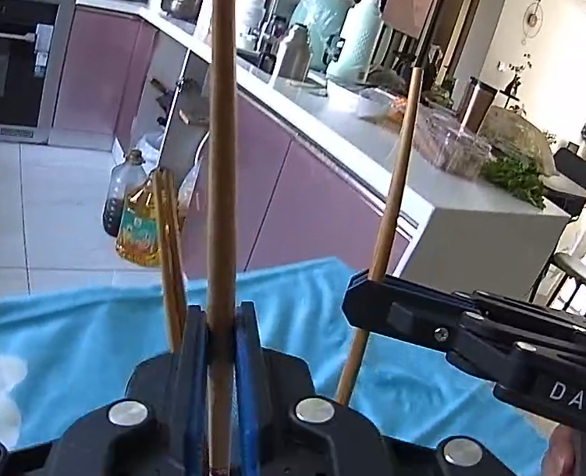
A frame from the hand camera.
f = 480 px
Is it the spot at pixel (523,268) or the spot at pixel (25,291) that's closer to the camera? the spot at pixel (523,268)
is the spot at pixel (280,99) nearer to camera compared to the spot at pixel (47,305)
(Y/N) N
Does the camera see the spot at pixel (81,131) from a shorter distance than the spot at pixel (150,136)? (Y/N) N
How far away from the viewer does the spot at pixel (462,218) sit? Give it in inches. 31.5 in
Now find how far the spot at pixel (150,136) is from the spot at pixel (523,268). Give it in inches. 60.9 in
